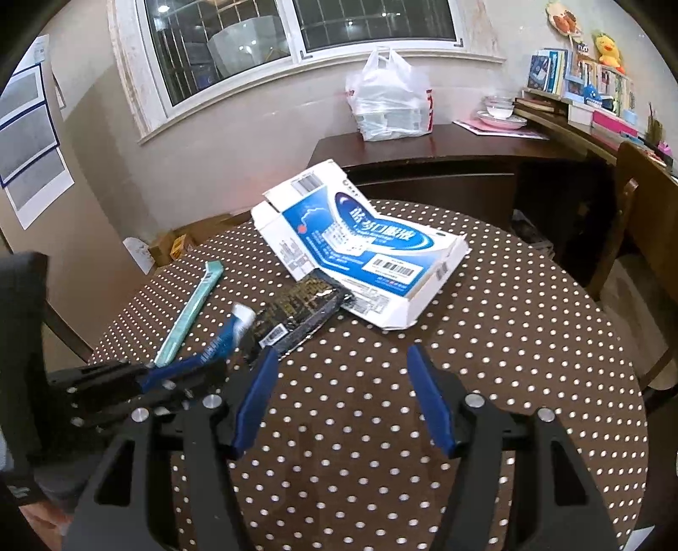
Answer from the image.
Pixel (557,210) closer than 2 m to the lens? Answer yes or no. yes
which is deeper the flattened blue-and-white carton at (360,250) or the black wrapper at (297,314) the flattened blue-and-white carton
how far the black wrapper at (297,314) from the teal wrapper at (191,305) 0.125 m
Taking depth into account, what's the distance between the dotted bench at (487,339) and the flattened blue-and-white carton at (360,250)? 0.131 m
Can you tell if the dotted bench at (487,339) is closer to the camera than pixel (323,261)? Answer yes or no. yes
So how far away from us is the teal wrapper at (191,305) in this picture? 0.228 m
From the camera, how far is pixel (337,207)? 0.260 m
How far is pixel (355,87) located from pixel (162,243)? 1.086 m
